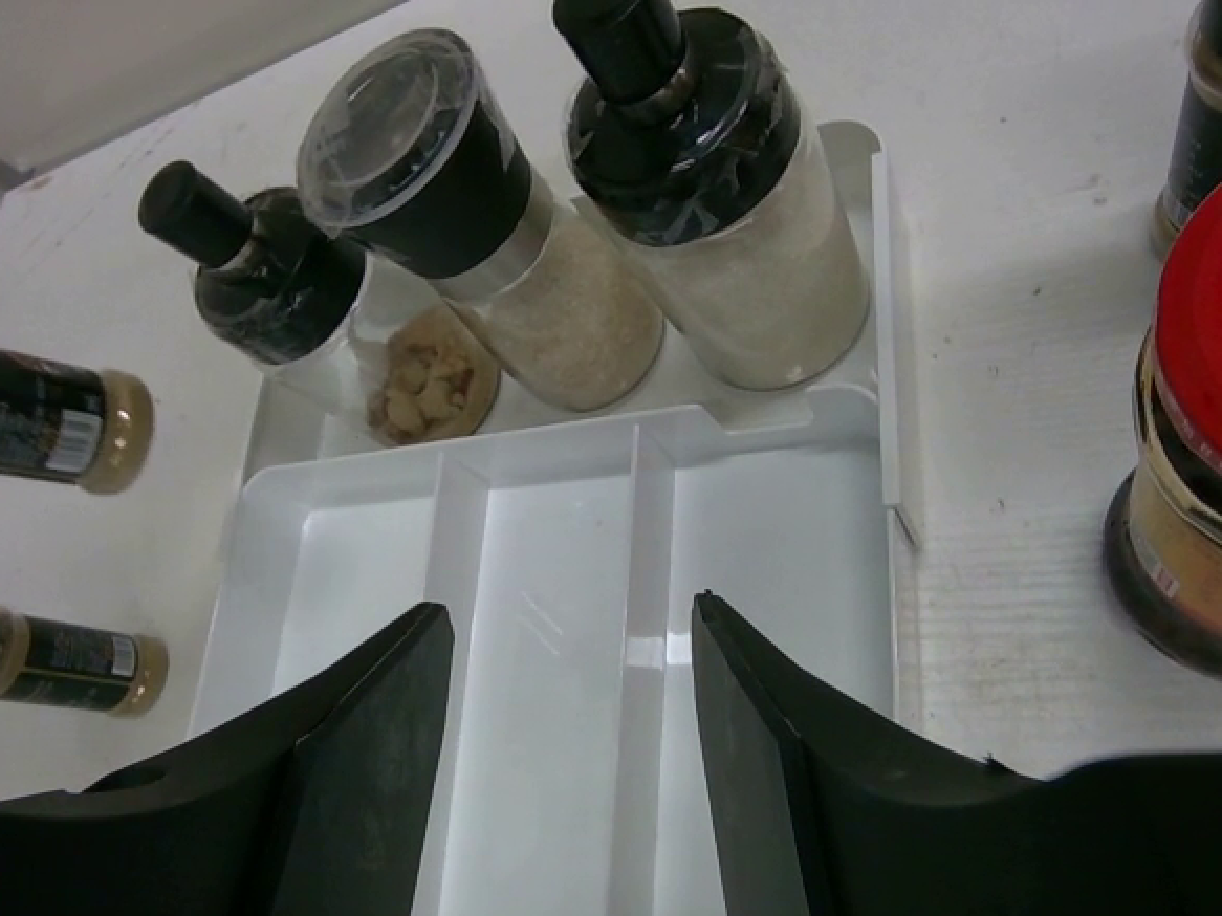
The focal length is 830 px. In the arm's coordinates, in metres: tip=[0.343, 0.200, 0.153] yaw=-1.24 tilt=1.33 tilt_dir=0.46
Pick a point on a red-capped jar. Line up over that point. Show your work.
Red-capped jar: pixel (1202, 399)
Going straight down, the gripper lands at: (780, 723)
Error right in the picture: about 0.100 m
Error up in the picture: about 0.015 m
Picture right, in the arm's axes = (cos(yaw), sin(yaw)) = (cos(-1.24), sin(-1.24)) = (0.325, -0.946)
Picture up, in the arm's axes = (-sin(yaw), cos(yaw)) = (0.946, 0.325)
Move = error right * picture right + error up * picture up = 0.100 * (0.325, -0.946) + 0.015 * (0.946, 0.325) = (0.047, -0.090) m
New position = tip + move = (0.343, 0.200) + (0.047, -0.090) = (0.390, 0.110) m
Length of the move = sqrt(0.047^2 + (-0.090)^2) = 0.102 m
Lined up before moving (within 0.02 m)? 0.102 >= 0.02, so no
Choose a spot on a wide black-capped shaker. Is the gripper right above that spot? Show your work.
Wide black-capped shaker: pixel (709, 147)
Going straight down, the gripper lands at: (780, 723)
Error right in the picture: about 0.029 m, ignoring height (the point only appears left of the landing spot because of the viewpoint)
Error up in the picture: about 0.116 m
Picture right, in the arm's axes = (cos(yaw), sin(yaw)) = (cos(-1.24), sin(-1.24)) = (0.325, -0.946)
Picture up, in the arm's axes = (-sin(yaw), cos(yaw)) = (0.946, 0.325)
Move = error right * picture right + error up * picture up = 0.029 * (0.325, -0.946) + 0.116 * (0.946, 0.325) = (0.119, 0.010) m
New position = tip + move = (0.343, 0.200) + (0.119, 0.010) = (0.462, 0.210) m
Length of the move = sqrt(0.119^2 + 0.010^2) = 0.119 m
Lined up (within 0.02 m)? 0.119 >= 0.02, so no
